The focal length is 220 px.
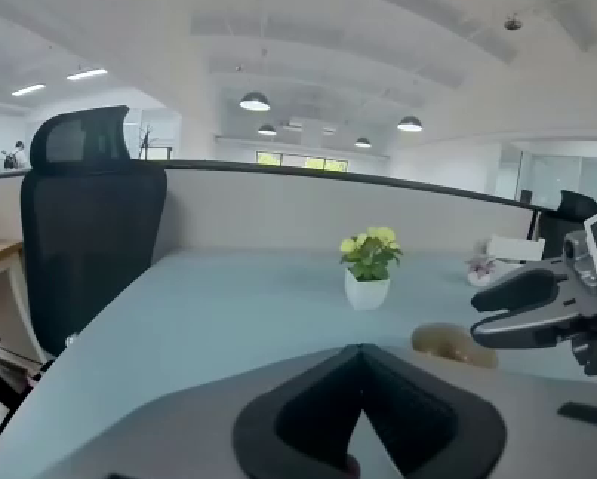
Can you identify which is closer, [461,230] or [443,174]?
[461,230]

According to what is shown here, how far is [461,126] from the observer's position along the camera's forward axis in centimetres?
332.7

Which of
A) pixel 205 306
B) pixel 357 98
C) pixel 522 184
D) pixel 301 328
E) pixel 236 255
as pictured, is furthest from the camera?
pixel 357 98

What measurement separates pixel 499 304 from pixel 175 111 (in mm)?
5528

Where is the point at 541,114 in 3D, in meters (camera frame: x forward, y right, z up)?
(1.846, 3.594, 1.983)

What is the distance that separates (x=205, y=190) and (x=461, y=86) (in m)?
5.02

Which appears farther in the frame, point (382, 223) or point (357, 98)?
point (357, 98)

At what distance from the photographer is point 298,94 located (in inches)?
181.71

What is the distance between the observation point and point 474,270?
1.521 ft

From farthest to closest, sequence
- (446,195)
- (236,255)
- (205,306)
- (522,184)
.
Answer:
1. (522,184)
2. (446,195)
3. (236,255)
4. (205,306)

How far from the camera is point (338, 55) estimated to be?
329.7cm

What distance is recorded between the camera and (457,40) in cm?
217.2

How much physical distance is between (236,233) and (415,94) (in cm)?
497.7

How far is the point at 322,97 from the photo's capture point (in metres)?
4.57

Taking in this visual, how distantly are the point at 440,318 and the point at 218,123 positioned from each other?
627.1cm

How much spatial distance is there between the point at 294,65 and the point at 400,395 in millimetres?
5045

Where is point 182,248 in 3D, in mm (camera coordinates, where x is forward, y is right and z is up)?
(678, -351, -28)

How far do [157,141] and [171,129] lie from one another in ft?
1.25

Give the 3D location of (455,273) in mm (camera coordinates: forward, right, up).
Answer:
(553, 459, -108)

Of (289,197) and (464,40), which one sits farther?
(464,40)

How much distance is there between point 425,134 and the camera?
4.18 meters

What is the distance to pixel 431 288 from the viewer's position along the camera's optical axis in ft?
1.57

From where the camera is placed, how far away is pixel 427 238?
29.76 inches
